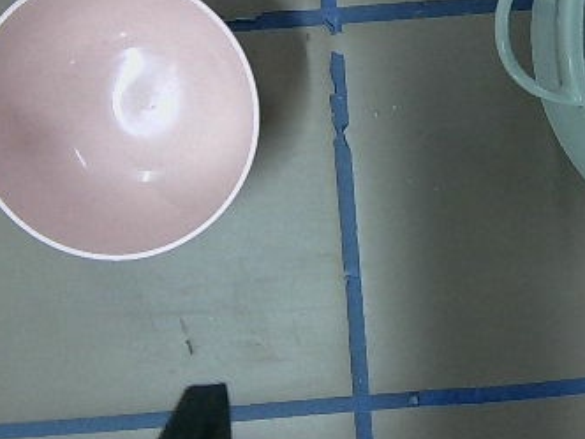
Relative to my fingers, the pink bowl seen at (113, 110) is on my left.
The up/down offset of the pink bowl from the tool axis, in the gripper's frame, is 2.1cm up.
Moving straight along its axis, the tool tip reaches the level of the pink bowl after 31.8cm.
